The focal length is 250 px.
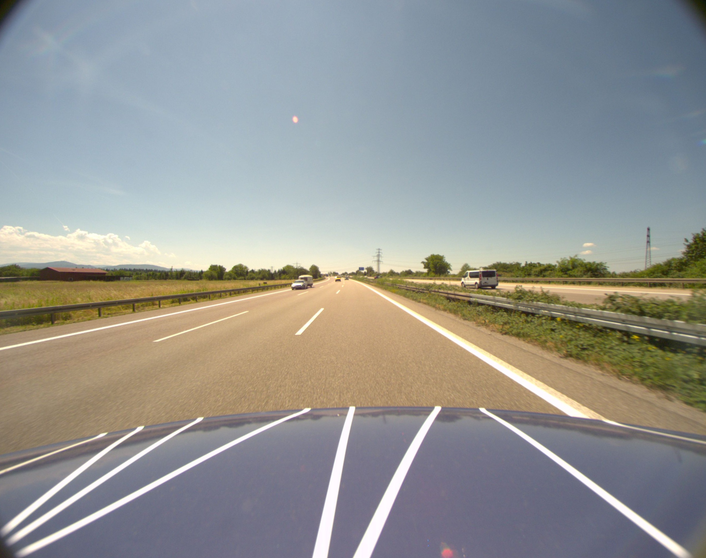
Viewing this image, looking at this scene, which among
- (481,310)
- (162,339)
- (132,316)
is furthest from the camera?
(132,316)

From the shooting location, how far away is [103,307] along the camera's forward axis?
1276 centimetres

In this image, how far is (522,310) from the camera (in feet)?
23.7

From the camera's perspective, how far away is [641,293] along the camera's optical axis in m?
16.9

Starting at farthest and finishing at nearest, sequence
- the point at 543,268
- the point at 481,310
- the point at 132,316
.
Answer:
the point at 543,268 > the point at 132,316 > the point at 481,310

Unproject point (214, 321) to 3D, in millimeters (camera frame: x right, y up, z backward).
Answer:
(-5791, -1795, -10561)

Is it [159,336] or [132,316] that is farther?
[132,316]

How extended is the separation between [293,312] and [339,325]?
14.8 ft

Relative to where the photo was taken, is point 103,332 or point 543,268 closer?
point 103,332

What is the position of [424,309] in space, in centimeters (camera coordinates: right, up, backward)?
(345, -146, -1214)

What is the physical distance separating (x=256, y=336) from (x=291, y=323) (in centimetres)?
203

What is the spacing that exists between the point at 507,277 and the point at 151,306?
28260 millimetres

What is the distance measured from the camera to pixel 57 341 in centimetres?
814

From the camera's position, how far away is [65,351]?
6703 mm

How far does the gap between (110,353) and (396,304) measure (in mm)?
11704

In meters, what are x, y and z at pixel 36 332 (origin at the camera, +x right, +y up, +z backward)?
(-12.01, -2.01, -9.59)

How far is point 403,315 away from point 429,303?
3.81m

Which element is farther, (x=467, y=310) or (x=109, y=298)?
(x=109, y=298)

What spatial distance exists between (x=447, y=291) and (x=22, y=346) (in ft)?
50.1

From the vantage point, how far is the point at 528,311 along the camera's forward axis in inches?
274

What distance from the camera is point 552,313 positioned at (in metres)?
6.04

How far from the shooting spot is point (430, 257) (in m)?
78.7

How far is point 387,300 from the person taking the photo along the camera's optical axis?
16868mm
